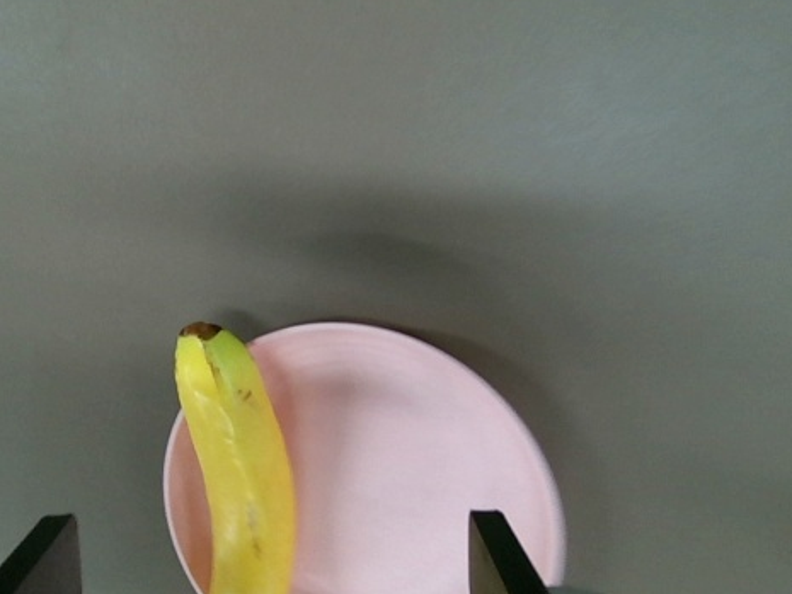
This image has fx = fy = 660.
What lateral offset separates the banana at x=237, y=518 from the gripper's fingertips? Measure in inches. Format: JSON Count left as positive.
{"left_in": 1}
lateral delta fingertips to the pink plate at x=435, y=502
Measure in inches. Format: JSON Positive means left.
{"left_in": -3}
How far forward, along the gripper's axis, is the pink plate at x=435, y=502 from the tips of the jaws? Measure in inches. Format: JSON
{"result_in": 6}
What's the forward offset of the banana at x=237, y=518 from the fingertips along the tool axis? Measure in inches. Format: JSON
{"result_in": 5}
